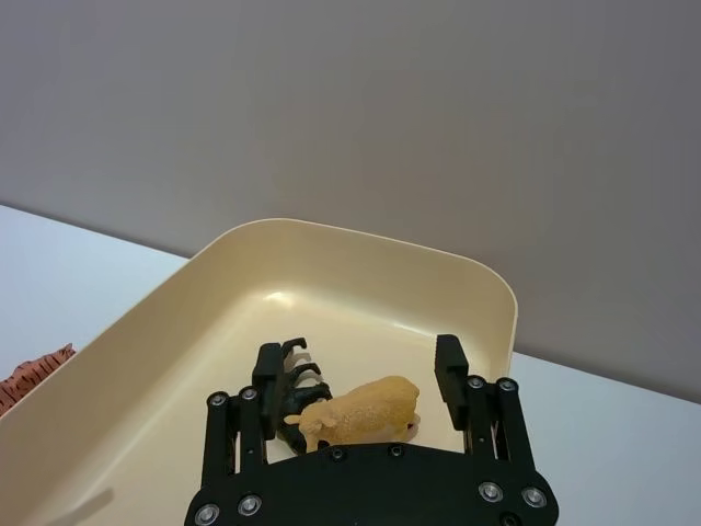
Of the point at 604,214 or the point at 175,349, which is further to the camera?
the point at 175,349

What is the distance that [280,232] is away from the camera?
0.382 meters

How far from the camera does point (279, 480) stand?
0.111 m

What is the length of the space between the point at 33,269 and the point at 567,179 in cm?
52.4

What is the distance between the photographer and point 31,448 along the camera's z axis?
0.251 meters

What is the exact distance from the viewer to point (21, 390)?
290 millimetres

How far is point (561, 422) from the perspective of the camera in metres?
0.308

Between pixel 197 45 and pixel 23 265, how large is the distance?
1.105ft

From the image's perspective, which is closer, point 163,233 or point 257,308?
point 257,308

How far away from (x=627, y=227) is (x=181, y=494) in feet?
1.097

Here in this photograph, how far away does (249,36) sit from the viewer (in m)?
0.292

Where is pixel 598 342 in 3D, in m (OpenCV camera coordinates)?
(0.192, 0.061, 0.329)

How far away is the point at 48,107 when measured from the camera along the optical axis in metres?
0.417

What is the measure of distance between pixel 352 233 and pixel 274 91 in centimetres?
12.4

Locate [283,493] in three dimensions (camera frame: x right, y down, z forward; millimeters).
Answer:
(-17, 58, 108)

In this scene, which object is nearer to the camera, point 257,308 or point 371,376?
point 371,376

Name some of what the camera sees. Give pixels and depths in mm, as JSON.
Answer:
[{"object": "yellow toy", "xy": [366, 410], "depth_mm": 262}]

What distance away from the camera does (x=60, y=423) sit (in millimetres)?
264
